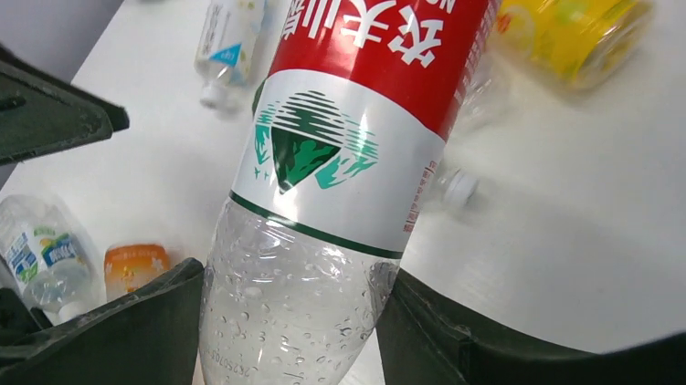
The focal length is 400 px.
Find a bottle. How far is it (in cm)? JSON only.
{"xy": [351, 130], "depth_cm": 10.0}
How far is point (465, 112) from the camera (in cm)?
36.4
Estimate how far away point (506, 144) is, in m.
0.345
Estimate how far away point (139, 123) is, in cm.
52.5
